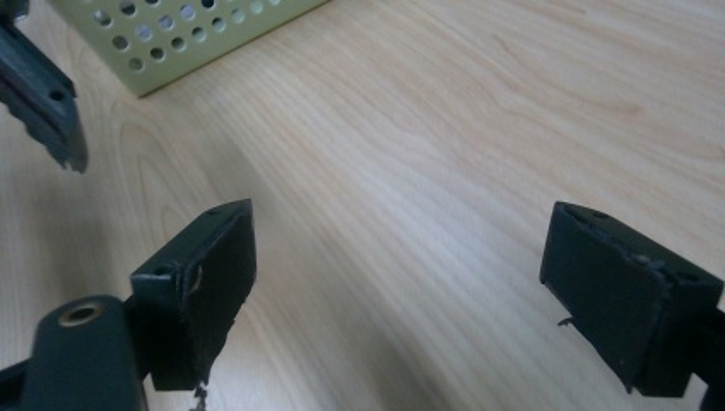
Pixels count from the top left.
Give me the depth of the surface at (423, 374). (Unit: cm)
13.6 centimetres from the camera.
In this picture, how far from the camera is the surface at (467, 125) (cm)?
Depth: 20.1 centimetres.
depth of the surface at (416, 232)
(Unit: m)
Somewhere near 0.169 metres.
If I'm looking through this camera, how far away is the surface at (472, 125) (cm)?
I'd estimate 20.0 centimetres.
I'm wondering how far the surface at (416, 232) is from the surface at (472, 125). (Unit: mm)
72 millimetres or so.
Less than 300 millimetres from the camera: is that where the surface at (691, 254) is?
Yes
